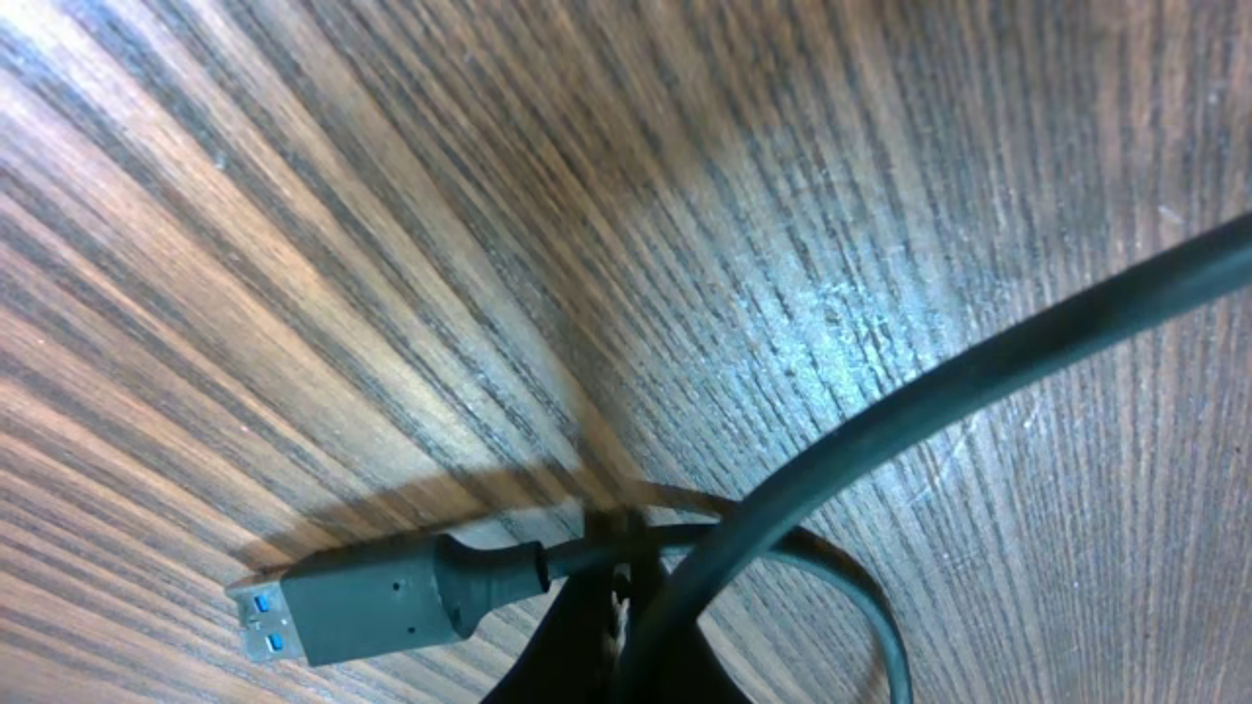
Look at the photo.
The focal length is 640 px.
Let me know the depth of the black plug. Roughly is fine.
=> 87 millimeters
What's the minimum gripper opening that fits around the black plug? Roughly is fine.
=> 16 millimeters
